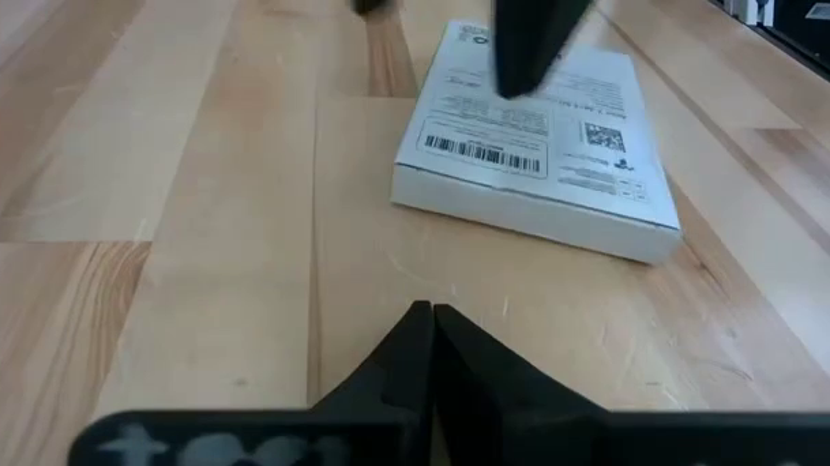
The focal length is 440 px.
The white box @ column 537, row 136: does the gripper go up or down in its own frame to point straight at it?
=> Up
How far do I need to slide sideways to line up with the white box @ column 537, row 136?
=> Right 0.035 m
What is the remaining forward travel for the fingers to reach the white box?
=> 0.049 m
